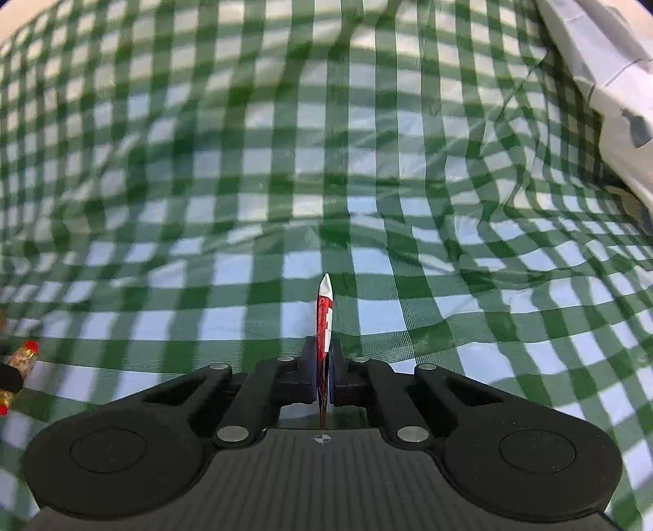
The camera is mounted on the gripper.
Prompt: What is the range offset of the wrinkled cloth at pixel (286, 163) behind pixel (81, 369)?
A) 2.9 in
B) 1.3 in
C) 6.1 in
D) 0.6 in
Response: C

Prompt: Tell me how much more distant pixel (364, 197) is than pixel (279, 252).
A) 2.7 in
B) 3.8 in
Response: A

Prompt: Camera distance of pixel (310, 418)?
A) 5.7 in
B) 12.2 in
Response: A

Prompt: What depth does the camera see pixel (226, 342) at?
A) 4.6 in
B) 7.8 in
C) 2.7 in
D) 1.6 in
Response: B

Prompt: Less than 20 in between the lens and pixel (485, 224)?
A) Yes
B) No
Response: A

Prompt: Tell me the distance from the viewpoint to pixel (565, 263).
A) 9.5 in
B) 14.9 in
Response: A

